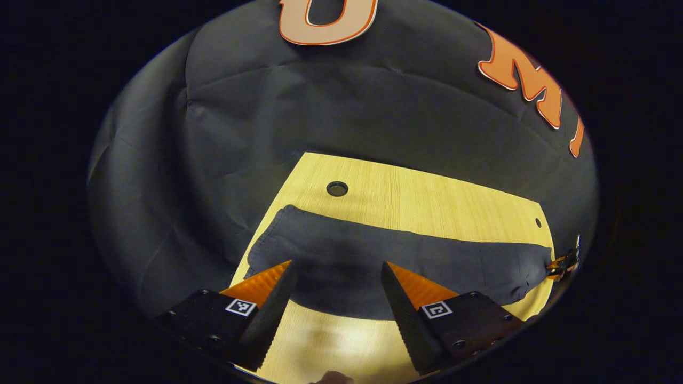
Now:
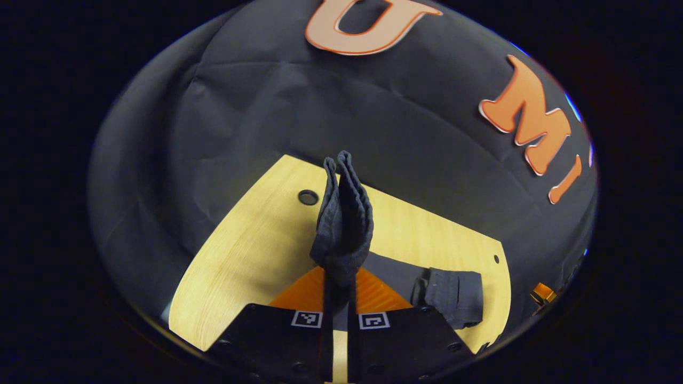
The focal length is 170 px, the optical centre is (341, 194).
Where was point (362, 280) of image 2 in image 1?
on the gripper
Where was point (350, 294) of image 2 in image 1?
on the gripper
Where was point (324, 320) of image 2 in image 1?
on the gripper
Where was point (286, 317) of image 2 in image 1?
on the gripper
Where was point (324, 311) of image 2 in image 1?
on the gripper
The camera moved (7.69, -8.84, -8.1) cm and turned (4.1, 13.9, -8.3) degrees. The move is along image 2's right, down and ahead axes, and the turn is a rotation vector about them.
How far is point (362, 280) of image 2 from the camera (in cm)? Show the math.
Match in image 1: it moves with the camera, so can't triangulate
Estimated depth ≈ 11.9 cm
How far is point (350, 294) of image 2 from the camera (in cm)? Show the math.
Match in image 1: it moves with the camera, so can't triangulate
Estimated depth ≈ 9.8 cm
